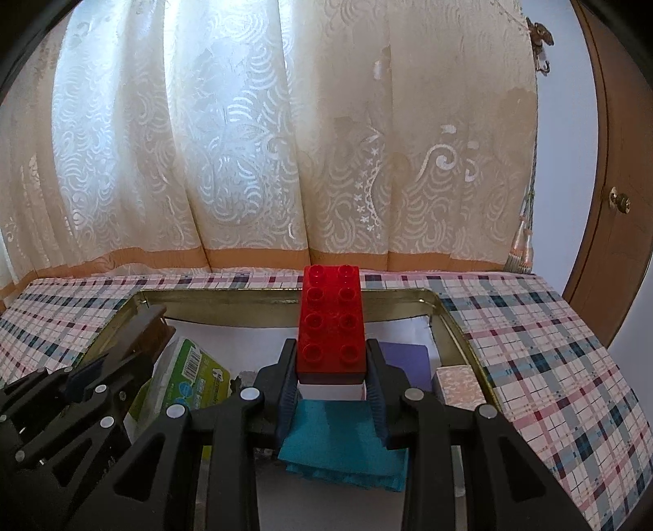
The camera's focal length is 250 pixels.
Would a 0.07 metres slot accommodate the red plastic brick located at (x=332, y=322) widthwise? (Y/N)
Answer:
Y
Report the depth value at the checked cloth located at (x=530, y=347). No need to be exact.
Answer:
About 20 centimetres.
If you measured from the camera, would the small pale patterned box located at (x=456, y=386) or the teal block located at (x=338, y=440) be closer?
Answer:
The nearer one is the teal block.
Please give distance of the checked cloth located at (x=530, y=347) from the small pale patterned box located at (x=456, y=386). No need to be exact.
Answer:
Looks like 16 centimetres.
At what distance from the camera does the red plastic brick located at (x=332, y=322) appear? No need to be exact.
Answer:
Around 12 centimetres.
